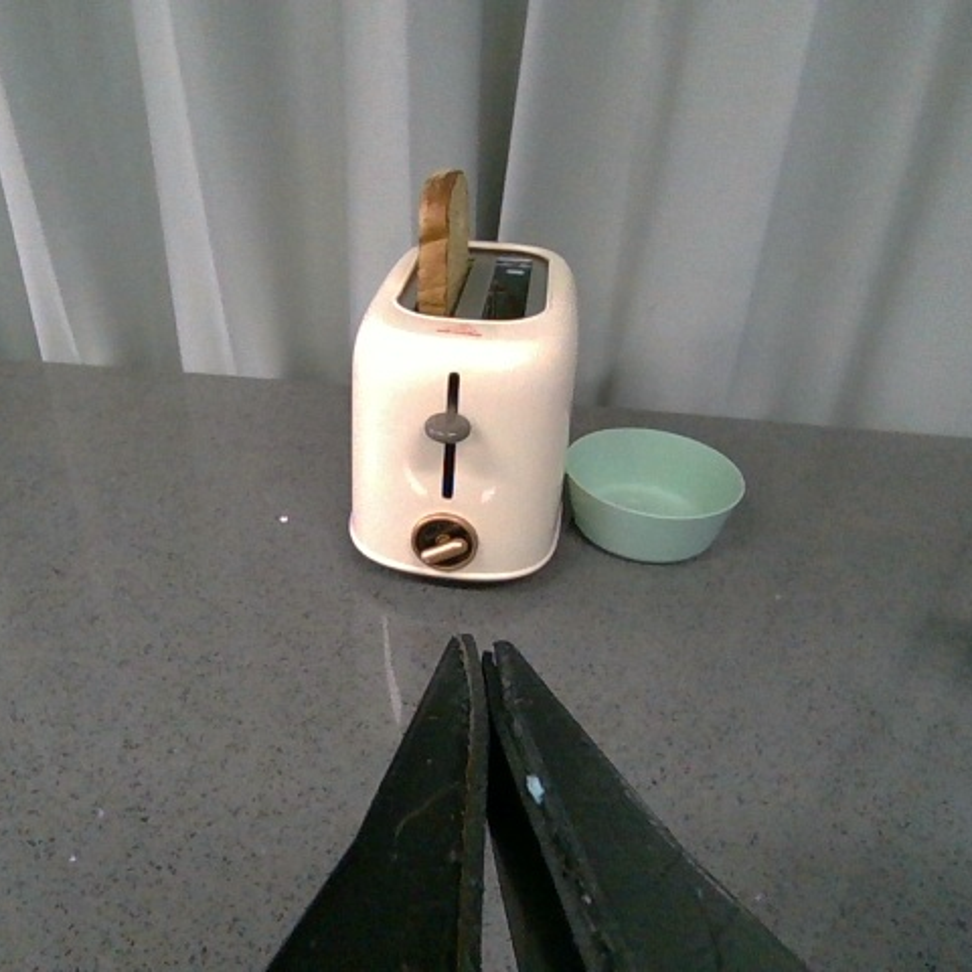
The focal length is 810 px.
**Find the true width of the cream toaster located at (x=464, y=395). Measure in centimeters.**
12.1 cm

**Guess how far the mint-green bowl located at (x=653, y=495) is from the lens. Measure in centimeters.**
59.8 cm

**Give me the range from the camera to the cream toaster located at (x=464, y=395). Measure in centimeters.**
42.9 cm

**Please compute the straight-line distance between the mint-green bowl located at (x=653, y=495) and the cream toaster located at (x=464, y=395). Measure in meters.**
0.233 m

